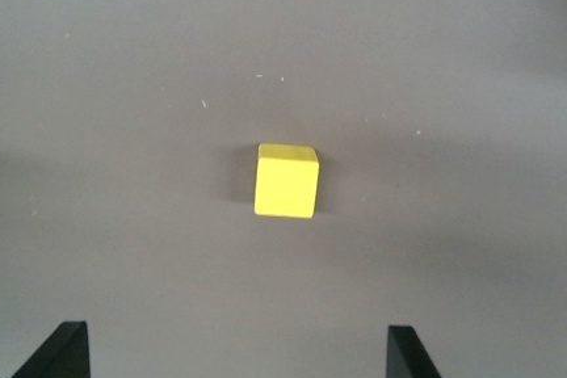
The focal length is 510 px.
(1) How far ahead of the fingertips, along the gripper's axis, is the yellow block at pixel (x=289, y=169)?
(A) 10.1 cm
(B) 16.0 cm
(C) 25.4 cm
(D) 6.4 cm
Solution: (C)
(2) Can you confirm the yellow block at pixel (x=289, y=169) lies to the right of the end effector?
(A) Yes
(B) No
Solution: (A)
